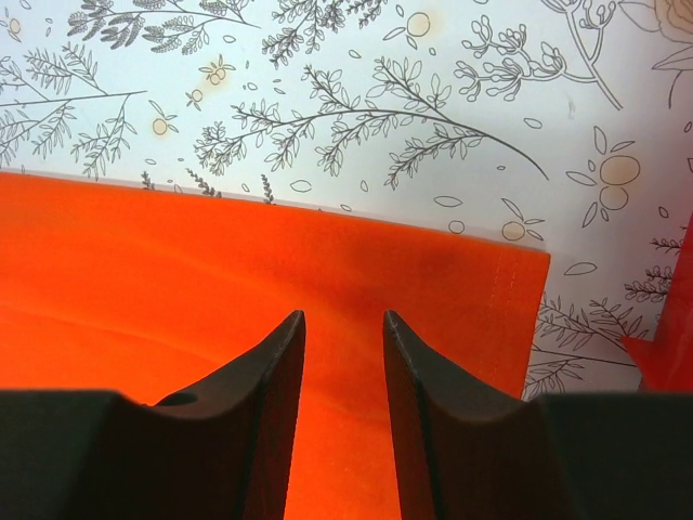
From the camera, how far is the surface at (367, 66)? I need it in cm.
17.5 centimeters.
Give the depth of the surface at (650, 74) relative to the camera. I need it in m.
0.145 meters.
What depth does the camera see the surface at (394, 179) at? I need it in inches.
7.2 inches.
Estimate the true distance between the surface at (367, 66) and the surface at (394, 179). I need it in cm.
4.7 centimeters.
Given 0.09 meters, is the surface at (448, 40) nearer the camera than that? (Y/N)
N.
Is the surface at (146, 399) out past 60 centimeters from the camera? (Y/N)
N.
